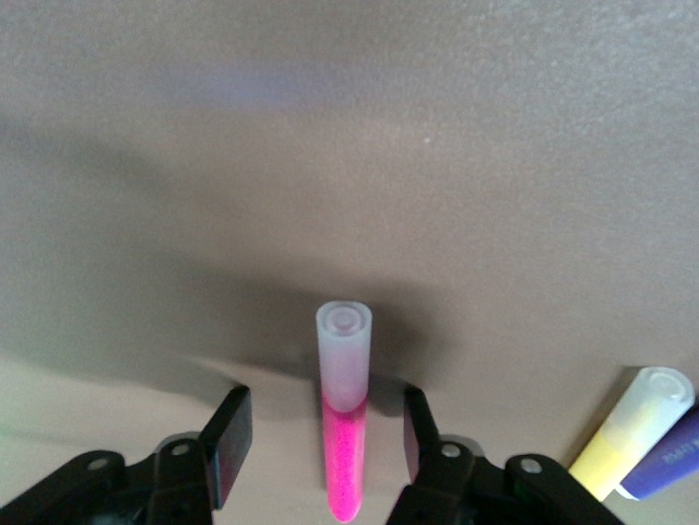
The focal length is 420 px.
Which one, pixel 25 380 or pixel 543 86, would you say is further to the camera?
pixel 25 380

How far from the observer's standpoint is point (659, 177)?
0.298ft

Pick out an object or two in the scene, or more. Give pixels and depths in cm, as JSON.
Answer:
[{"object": "magenta-pink marker", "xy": [346, 439], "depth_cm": 14.5}]

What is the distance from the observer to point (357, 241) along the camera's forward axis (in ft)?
0.343

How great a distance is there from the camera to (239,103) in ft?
0.275

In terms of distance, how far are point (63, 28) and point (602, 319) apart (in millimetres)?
143

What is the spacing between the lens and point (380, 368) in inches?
5.42

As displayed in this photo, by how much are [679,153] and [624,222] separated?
18mm

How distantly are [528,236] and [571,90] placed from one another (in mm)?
34

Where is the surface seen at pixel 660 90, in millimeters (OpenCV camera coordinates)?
(58, -34, 80)

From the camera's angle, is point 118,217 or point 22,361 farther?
point 22,361

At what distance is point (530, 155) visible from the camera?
89mm

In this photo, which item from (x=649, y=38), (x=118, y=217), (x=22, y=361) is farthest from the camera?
(x=22, y=361)

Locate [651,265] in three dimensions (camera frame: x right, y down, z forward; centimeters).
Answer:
(7.6, 0.0, 10.6)

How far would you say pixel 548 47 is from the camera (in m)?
0.076

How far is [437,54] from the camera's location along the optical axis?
0.077m

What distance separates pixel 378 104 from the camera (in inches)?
3.27

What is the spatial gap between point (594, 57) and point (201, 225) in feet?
0.294
